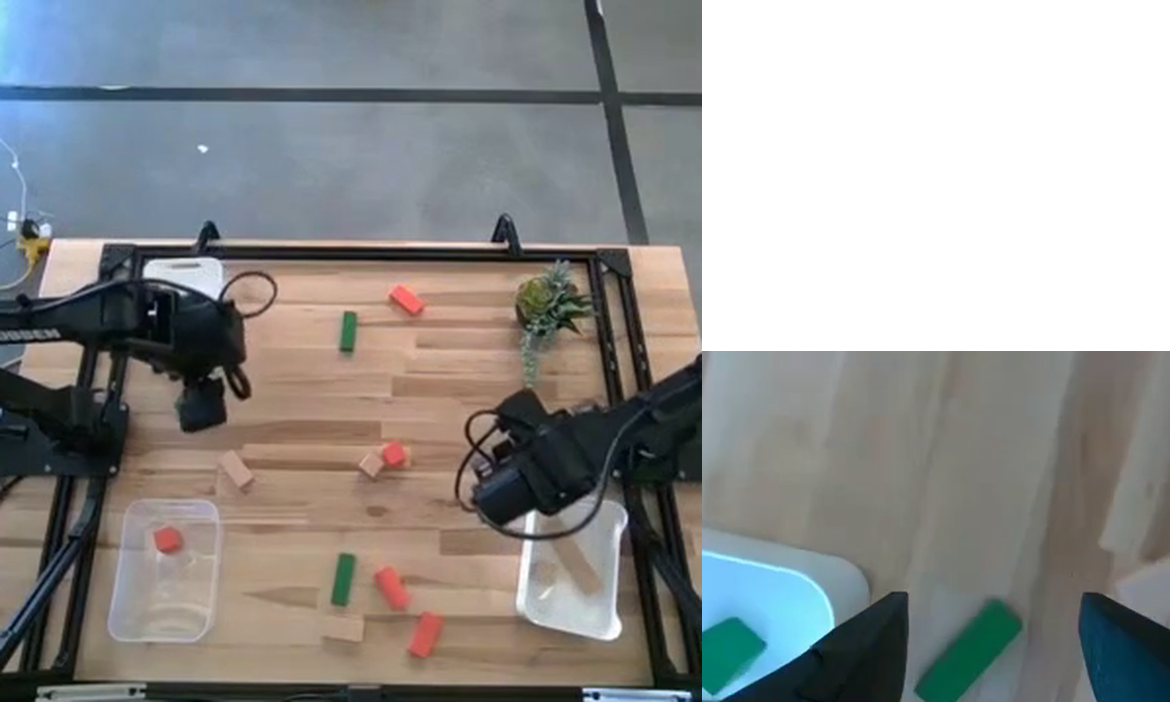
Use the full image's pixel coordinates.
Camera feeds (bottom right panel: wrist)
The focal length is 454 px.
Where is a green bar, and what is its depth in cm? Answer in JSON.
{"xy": [968, 655], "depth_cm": 27.1}
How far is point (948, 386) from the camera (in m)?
0.273
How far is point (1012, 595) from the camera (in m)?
0.279
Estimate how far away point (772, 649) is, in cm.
29.6
